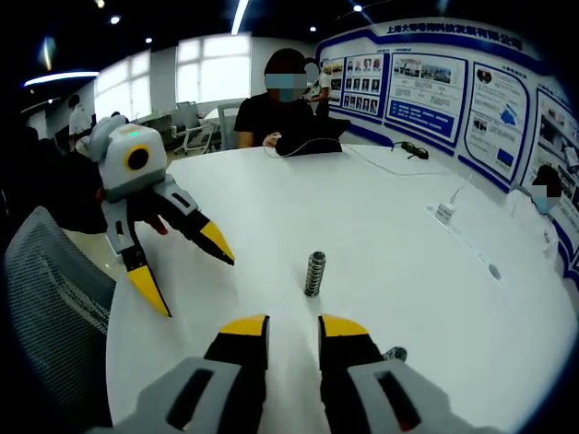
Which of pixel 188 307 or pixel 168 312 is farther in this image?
pixel 188 307

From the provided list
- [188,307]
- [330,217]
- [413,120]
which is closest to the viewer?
[188,307]

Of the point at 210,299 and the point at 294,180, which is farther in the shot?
the point at 294,180

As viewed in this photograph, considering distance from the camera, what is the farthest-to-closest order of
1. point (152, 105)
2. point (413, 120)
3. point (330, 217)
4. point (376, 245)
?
point (152, 105) > point (413, 120) > point (330, 217) > point (376, 245)

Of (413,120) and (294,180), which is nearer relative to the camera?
(294,180)

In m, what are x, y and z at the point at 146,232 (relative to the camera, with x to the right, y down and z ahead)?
(-0.240, 0.023, 0.260)

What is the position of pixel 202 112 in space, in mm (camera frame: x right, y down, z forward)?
(-2008, -2408, 3684)

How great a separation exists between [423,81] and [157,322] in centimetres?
277.4

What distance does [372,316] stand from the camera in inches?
6.67

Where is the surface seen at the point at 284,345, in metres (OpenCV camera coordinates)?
(-0.005, 0.115, 0.147)

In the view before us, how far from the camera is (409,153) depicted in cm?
78.5

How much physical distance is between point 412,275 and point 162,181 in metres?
0.328

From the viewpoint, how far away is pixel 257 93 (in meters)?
3.839

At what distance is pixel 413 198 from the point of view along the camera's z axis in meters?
0.389

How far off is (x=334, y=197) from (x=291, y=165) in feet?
0.603

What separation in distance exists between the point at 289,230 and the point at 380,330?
181 mm

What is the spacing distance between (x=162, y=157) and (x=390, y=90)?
9.718 feet

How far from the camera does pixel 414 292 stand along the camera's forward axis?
0.190 m

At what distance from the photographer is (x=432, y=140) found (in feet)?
5.501

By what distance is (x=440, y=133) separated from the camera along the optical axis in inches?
60.63

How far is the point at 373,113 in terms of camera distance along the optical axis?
2.518m

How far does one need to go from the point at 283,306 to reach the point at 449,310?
0.687 feet

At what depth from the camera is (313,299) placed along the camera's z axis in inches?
7.43
